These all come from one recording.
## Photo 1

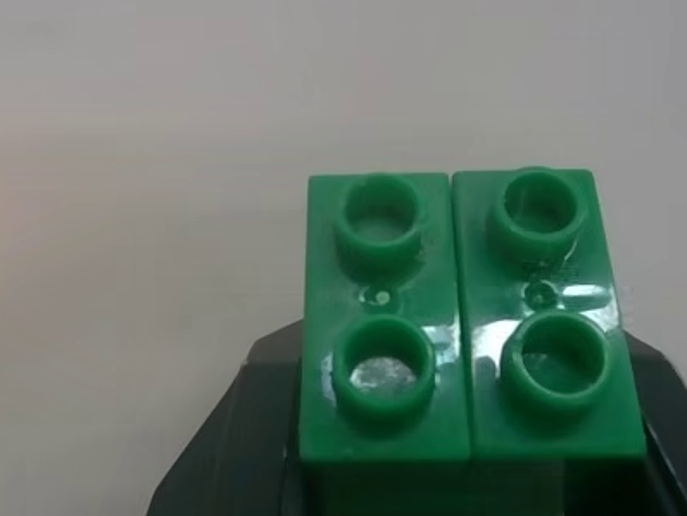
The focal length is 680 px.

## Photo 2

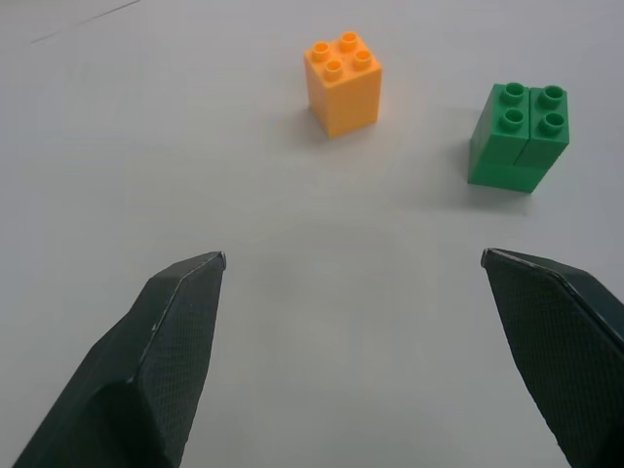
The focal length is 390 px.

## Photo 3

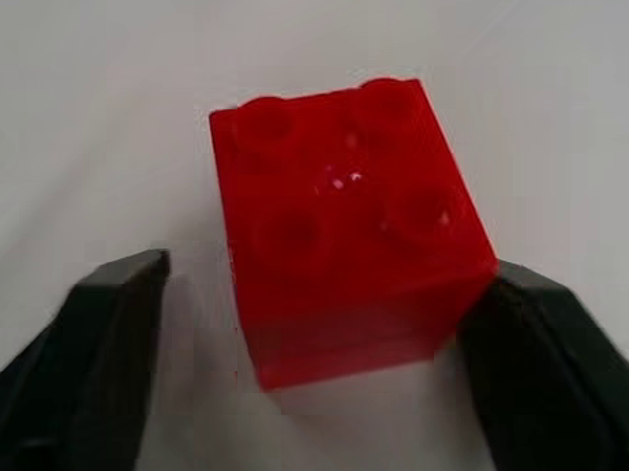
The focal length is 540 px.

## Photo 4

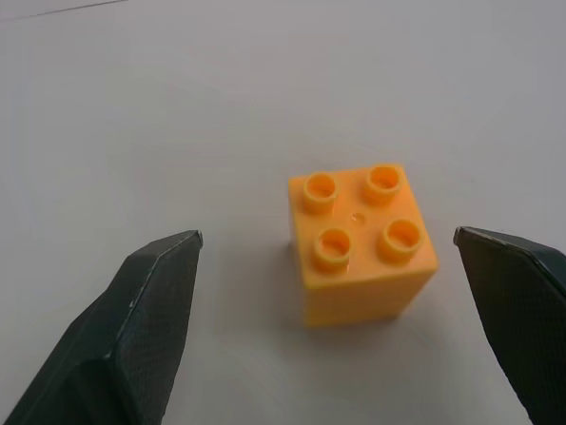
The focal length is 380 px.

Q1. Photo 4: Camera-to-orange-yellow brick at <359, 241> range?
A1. 8.7 cm

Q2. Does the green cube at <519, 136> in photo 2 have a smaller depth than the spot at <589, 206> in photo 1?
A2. No

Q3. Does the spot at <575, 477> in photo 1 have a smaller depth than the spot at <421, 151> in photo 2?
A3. Yes

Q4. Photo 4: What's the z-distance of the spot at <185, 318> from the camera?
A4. 8.6 cm

